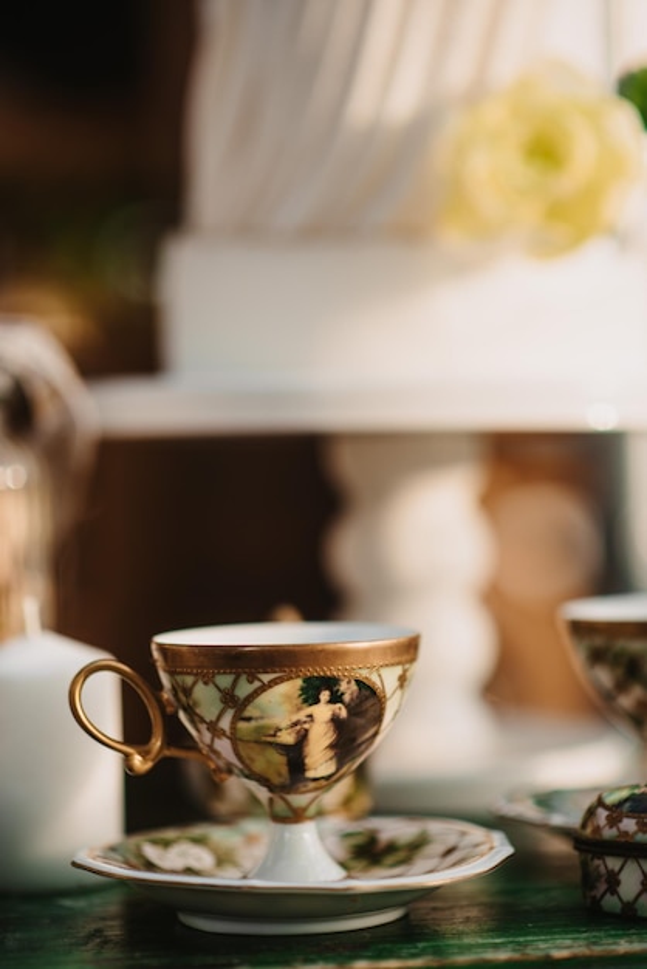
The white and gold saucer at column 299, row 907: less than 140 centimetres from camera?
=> Yes
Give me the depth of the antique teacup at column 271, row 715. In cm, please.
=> About 59.6 centimetres
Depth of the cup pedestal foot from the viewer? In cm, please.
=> About 61.8 centimetres
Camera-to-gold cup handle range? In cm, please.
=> About 61.8 centimetres
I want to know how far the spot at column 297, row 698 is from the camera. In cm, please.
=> About 59.4 centimetres
